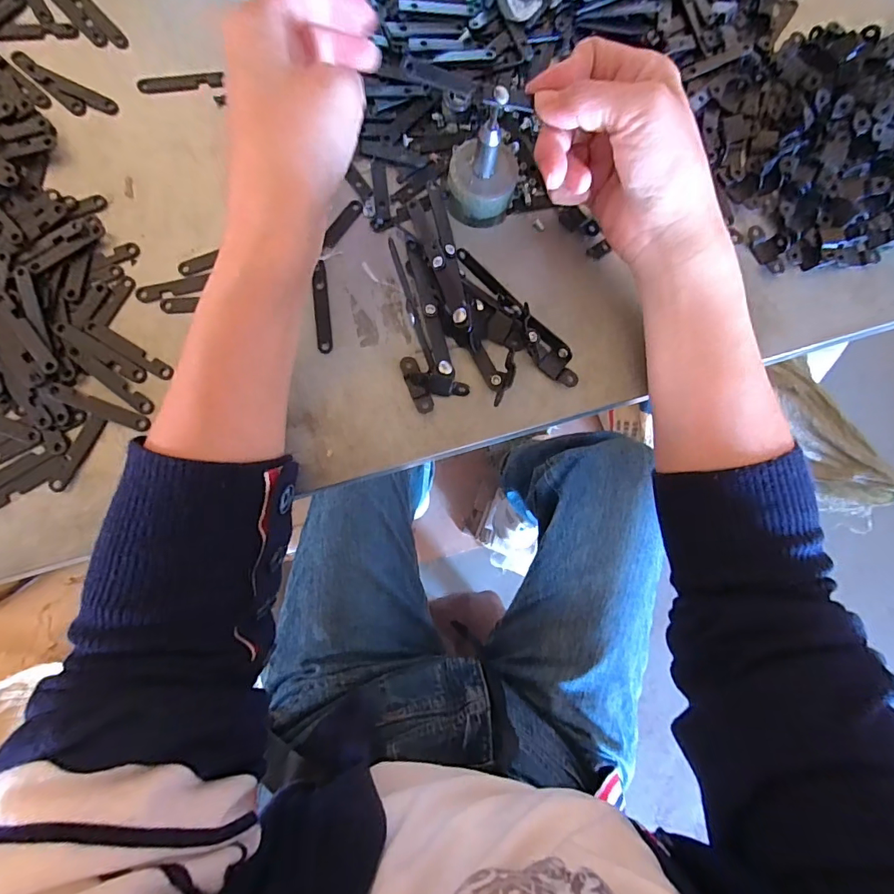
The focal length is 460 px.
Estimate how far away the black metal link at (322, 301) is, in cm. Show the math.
Endpoints: (318, 261), (327, 354)
True span ≈ 5.4 cm
Span in pixels = sqrt((327 - 318)^2 + (354 - 261)^2) = 93 px
Distance from the camera = focal length * true span / span in pixels = 460 * 5.4 / 93 = 26.7 cm
